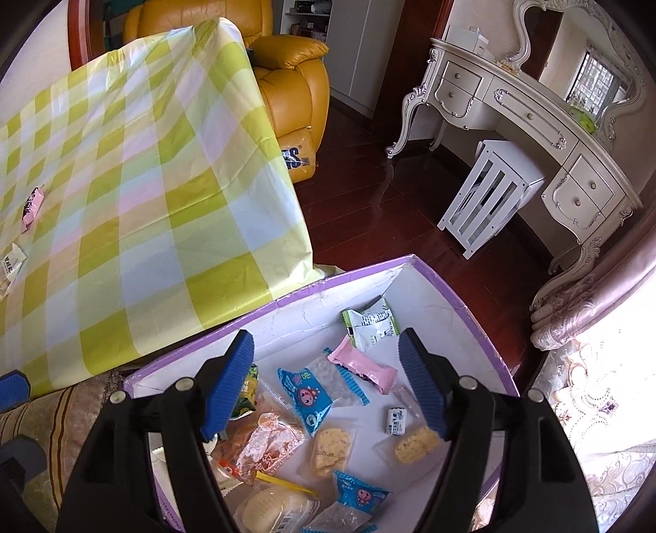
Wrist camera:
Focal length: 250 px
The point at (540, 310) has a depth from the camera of 83 cm.
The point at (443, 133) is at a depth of 140 cm.
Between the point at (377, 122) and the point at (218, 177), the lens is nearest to the point at (218, 177).
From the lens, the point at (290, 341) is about 28 cm away.
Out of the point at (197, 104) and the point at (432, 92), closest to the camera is the point at (197, 104).
